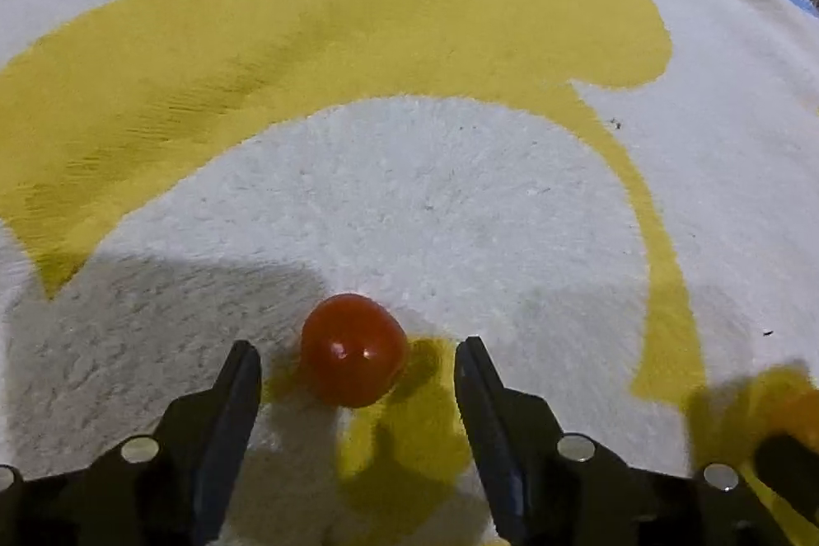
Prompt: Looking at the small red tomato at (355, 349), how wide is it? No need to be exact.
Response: Approximately 27 mm.

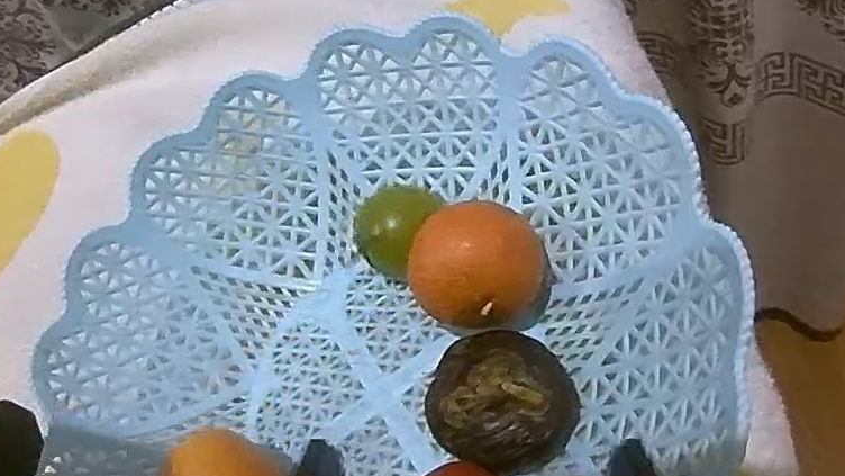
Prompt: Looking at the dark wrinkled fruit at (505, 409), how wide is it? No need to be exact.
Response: Approximately 40 mm.

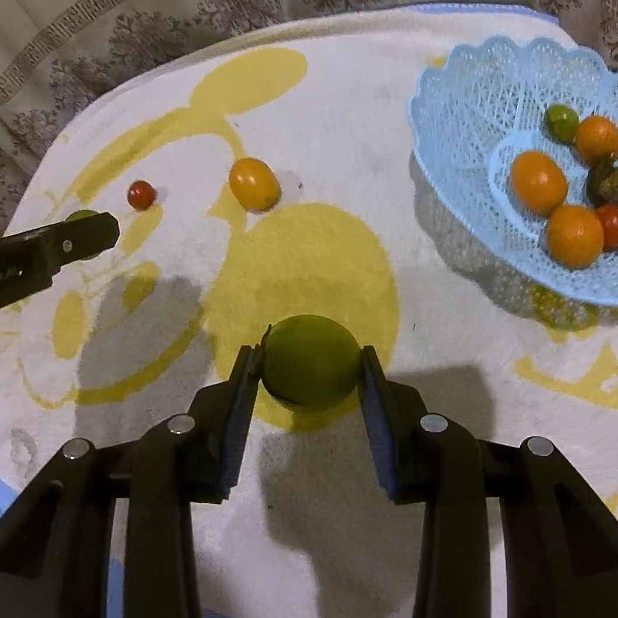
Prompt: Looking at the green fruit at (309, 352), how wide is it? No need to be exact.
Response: Approximately 30 mm.

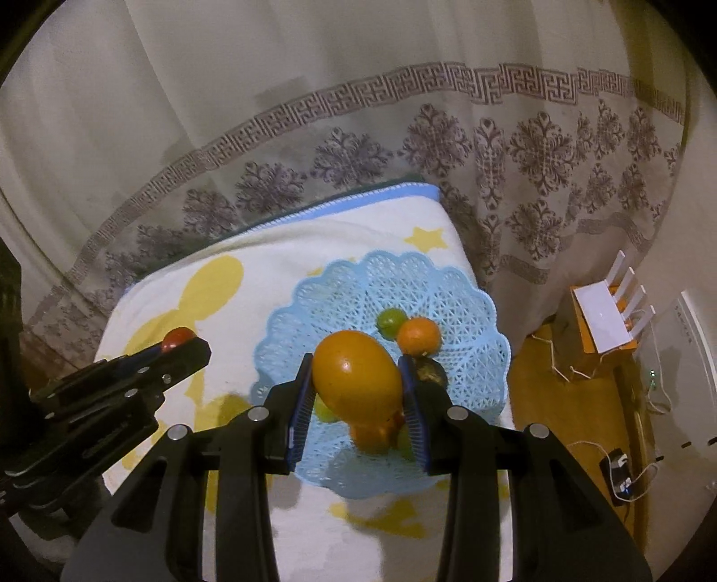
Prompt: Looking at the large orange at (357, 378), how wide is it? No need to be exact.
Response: Approximately 34 mm.

